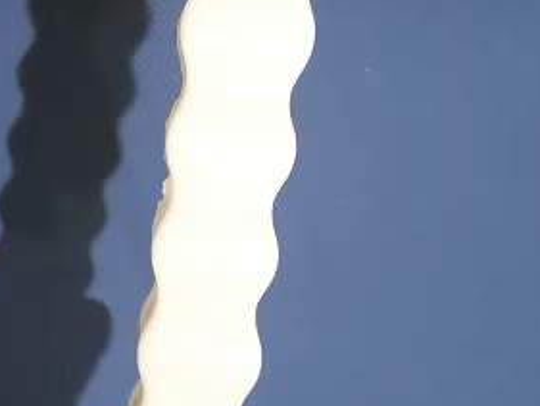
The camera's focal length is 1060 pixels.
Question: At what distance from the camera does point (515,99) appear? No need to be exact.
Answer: about 151 millimetres

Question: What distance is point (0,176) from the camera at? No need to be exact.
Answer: about 155 millimetres

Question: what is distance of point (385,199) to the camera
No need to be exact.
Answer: about 155 millimetres

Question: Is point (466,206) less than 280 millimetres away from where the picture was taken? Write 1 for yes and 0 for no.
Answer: 1

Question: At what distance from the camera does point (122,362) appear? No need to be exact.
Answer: about 163 millimetres

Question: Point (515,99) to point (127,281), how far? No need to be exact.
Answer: about 64 millimetres

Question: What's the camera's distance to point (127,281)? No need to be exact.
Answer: about 160 millimetres

